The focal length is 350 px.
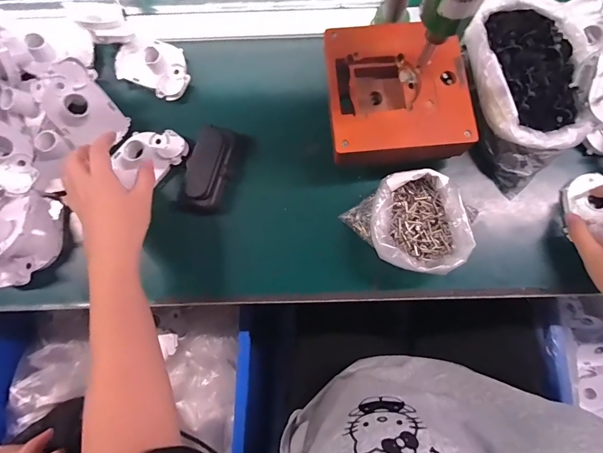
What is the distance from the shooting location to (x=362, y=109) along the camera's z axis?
379 millimetres

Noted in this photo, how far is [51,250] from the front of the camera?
44.2 cm

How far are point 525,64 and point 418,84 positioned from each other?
0.489 feet

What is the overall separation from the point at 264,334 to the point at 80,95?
15.80 inches

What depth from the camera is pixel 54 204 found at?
45.2 cm

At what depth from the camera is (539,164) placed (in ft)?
1.259

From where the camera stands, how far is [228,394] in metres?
0.588

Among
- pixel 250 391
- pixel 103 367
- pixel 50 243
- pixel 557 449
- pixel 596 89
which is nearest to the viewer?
pixel 557 449

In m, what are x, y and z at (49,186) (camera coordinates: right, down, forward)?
(-0.302, -0.050, 0.453)

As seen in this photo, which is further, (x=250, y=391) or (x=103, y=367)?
(x=250, y=391)

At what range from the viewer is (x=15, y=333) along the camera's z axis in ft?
1.973

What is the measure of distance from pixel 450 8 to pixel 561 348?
0.513 meters

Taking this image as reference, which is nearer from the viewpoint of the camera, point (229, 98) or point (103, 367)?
point (103, 367)

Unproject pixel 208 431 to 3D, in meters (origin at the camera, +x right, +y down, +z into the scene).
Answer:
(-0.138, 0.309, 0.572)

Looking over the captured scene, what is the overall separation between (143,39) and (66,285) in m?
0.323

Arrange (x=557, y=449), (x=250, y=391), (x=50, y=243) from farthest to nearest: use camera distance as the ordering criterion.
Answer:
(x=250, y=391) > (x=50, y=243) > (x=557, y=449)

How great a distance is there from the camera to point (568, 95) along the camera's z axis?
0.395 m

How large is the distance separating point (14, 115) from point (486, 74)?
1.837ft

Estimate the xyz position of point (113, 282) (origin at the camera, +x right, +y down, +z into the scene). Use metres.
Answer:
(-0.177, 0.051, 0.358)

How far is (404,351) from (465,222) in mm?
278

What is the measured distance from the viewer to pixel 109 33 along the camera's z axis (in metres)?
0.448

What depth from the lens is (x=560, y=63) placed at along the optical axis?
15.65 inches

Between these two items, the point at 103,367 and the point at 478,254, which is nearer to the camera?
the point at 103,367
